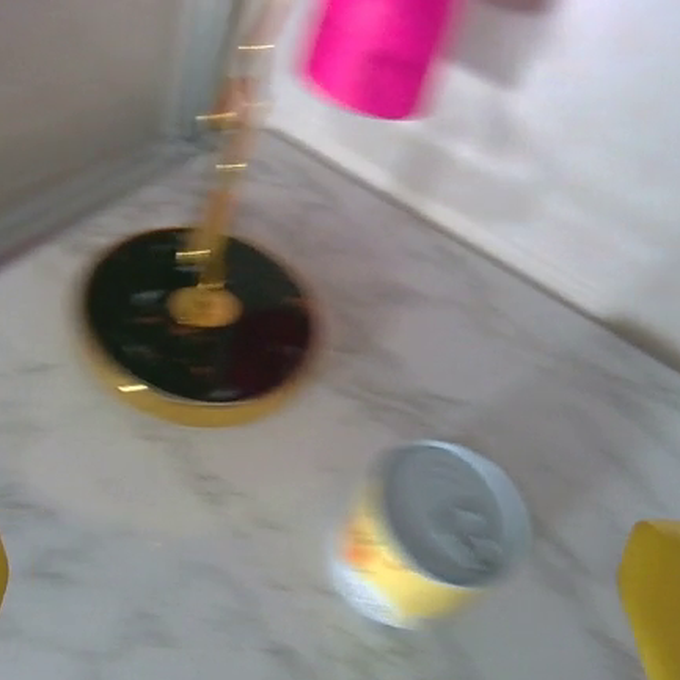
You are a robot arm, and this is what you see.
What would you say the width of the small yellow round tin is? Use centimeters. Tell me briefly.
Best guess: 7.2 centimetres.
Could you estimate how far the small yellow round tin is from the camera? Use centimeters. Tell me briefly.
Maybe 27.9 centimetres.
